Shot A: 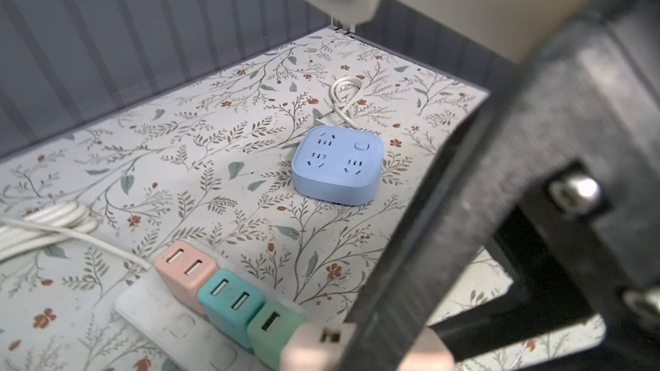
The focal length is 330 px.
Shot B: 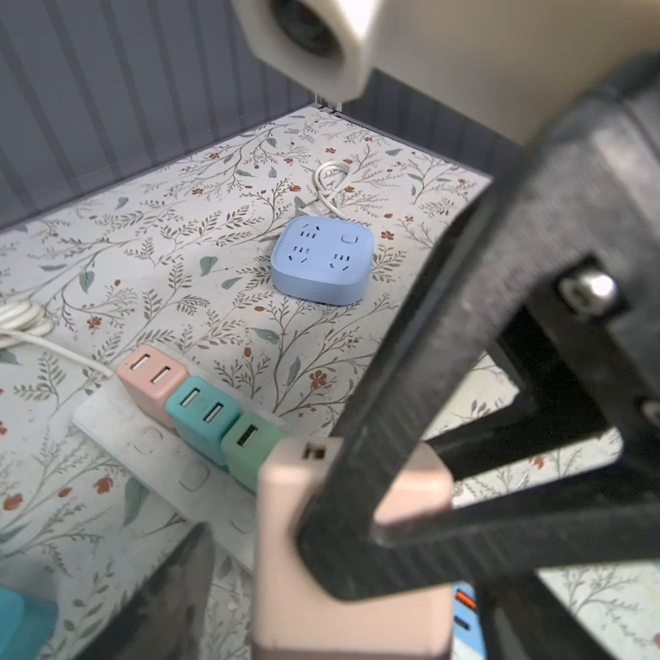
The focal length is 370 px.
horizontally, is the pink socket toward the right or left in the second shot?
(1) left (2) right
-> 1
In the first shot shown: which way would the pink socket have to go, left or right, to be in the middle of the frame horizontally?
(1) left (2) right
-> 2
